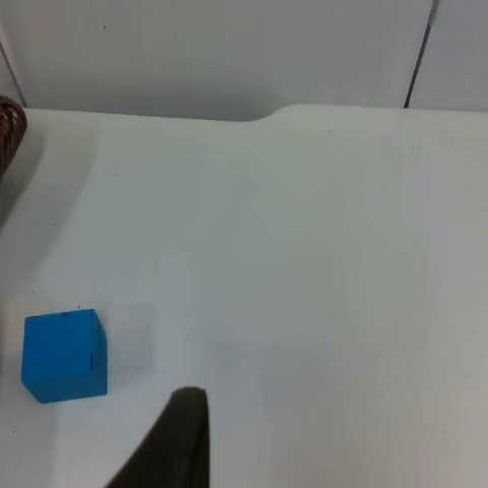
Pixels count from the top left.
1. is the blue cube at (x=65, y=345) thinner than 1.2 in across
True or false?
false
